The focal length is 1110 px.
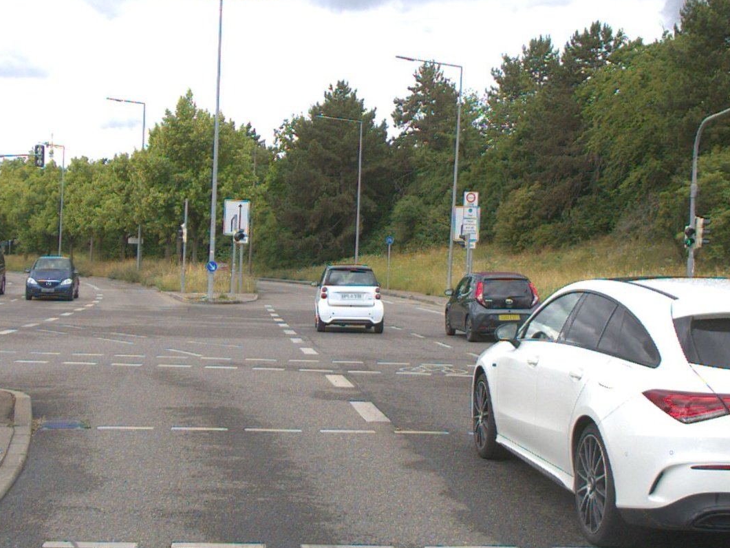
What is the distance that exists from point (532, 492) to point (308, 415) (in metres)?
3.86

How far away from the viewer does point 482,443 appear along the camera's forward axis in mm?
9603

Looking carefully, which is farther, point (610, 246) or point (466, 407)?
point (610, 246)

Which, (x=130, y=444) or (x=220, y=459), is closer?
(x=220, y=459)

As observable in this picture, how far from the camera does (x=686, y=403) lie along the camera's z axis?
5473 mm

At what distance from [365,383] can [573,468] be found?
738 centimetres

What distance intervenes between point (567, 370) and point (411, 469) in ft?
5.94

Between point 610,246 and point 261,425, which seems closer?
point 261,425

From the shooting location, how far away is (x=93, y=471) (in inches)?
313

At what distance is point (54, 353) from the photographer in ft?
57.9

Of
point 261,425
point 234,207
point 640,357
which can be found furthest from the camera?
point 234,207

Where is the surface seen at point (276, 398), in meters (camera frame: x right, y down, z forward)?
(-1.00, 1.33, 12.46)

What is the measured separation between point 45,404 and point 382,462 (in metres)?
4.21

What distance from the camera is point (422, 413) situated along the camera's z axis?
1151cm

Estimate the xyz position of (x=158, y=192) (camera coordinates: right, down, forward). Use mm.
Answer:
(-11314, -4264, 60181)

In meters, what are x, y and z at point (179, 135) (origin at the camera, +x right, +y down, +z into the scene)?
(-10.35, -7.43, 61.61)

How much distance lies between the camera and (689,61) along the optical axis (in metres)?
58.1

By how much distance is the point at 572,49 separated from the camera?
239 ft

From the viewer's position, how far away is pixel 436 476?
26.6ft

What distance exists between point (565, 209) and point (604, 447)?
66.4 metres

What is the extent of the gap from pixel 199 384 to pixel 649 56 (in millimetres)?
56260

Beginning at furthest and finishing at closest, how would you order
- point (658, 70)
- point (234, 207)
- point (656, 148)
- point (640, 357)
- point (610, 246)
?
point (656, 148)
point (610, 246)
point (658, 70)
point (234, 207)
point (640, 357)

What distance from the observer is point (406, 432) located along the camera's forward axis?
10213 mm
